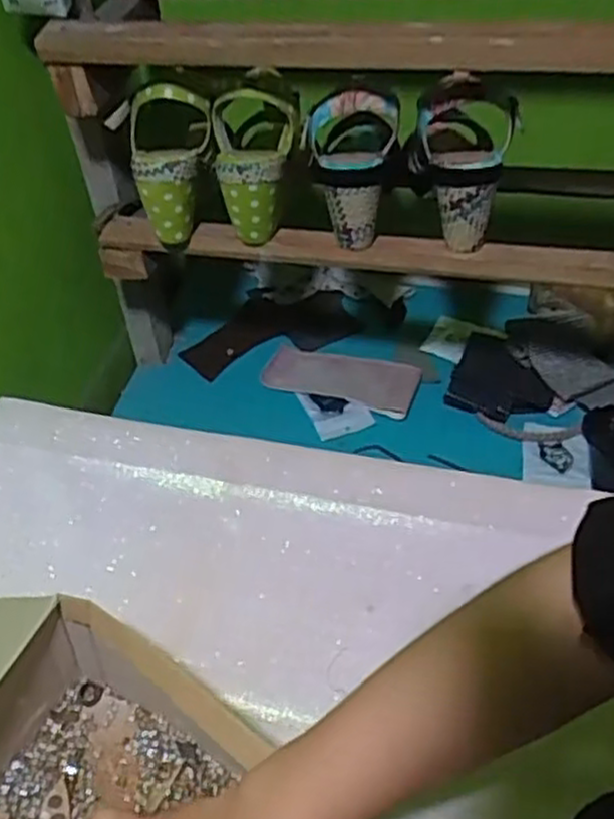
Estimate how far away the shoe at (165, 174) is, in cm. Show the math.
Opposite edges: (173, 84), (166, 247)
Actual span across the line of sight ≈ 15.5 cm
Apparent span = √((173 − 166)² + (247 − 84)²) = 163 px
Focal length ≈ 760 px
Distance from the camera = focal length × actual span ÷ apparent span = 760 × 15.5 ÷ 163 = 72.3 cm
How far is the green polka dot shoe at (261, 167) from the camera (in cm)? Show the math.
Opposite edges: (269, 92), (241, 240)
Actual span across the line of sight ≈ 14.1 cm
Apparent span = √((269 − 241)² + (240 − 92)²) = 151 px
Distance from the camera = focal length × actual span ÷ apparent span = 760 × 14.1 ÷ 151 = 71.0 cm
